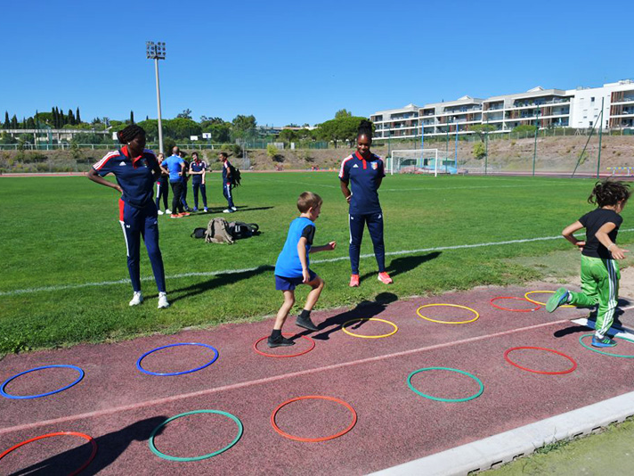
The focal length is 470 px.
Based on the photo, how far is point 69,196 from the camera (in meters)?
24.3

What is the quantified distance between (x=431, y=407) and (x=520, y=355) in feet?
5.03

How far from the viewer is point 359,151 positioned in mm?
7344

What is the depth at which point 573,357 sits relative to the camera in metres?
4.64

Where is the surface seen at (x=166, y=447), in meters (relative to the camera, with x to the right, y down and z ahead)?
(-1.02, 1.42, 3.23)

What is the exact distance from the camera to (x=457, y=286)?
23.5ft

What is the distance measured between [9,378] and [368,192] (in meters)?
5.03

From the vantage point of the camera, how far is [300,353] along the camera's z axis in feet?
15.7

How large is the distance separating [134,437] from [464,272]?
5923 mm

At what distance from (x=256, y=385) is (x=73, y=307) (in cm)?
322

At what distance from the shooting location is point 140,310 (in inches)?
236

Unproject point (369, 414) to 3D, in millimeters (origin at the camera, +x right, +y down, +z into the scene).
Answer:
(405, 1342, 3616)

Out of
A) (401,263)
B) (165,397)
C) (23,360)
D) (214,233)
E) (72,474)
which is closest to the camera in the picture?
(72,474)

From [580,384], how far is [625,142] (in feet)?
239

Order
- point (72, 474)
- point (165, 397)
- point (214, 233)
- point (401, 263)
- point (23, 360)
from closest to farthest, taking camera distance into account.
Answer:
point (72, 474) → point (165, 397) → point (23, 360) → point (401, 263) → point (214, 233)

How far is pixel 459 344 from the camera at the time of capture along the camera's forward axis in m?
4.99

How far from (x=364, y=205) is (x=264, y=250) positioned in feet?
10.8

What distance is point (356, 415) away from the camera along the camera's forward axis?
3.58m

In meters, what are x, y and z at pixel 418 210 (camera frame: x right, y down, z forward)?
(3.68, -0.99, 17.20)

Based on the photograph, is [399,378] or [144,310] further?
[144,310]

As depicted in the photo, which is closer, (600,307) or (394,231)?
(600,307)

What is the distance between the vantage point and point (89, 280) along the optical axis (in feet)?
24.8

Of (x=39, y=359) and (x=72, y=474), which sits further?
(x=39, y=359)
